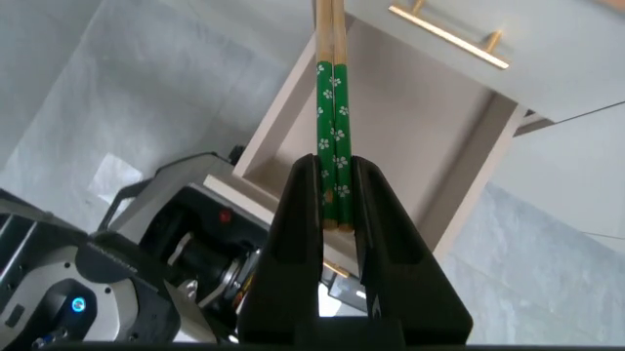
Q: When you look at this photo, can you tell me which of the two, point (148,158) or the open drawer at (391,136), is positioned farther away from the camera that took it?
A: Point (148,158).
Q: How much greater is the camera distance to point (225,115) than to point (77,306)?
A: 32.3 inches farther.
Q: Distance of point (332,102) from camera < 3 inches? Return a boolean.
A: false
